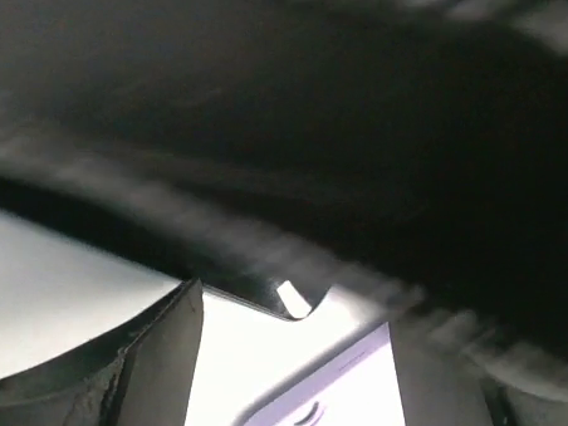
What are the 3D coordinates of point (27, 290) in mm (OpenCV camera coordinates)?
(-67, 20, 129)

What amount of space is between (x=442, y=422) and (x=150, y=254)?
0.090 metres

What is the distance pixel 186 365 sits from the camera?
132 mm

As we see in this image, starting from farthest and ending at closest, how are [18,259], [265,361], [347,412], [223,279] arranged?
[347,412]
[265,361]
[223,279]
[18,259]

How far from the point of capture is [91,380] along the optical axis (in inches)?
3.00

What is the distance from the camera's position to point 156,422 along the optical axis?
0.342 feet

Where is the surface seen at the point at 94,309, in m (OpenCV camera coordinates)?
(-0.054, 0.028, 0.141)

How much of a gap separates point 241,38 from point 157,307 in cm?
9.3

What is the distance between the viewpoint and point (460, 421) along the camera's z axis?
8.3cm

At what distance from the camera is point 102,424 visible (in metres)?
0.077

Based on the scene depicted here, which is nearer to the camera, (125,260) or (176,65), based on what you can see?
(176,65)

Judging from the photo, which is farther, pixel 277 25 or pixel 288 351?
pixel 288 351

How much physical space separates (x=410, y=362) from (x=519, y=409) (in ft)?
0.196

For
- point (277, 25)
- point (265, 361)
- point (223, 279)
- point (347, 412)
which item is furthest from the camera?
point (347, 412)

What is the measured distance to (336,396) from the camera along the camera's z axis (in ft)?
0.698

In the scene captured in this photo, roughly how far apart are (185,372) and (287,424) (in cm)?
8.7

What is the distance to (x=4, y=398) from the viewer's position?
2.39 inches

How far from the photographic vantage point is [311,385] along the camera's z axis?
20.1 centimetres

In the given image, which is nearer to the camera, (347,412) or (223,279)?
(223,279)

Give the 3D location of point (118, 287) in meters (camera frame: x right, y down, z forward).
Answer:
(-0.048, 0.021, 0.143)

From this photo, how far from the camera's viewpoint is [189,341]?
5.27 inches

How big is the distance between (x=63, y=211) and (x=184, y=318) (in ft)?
0.135
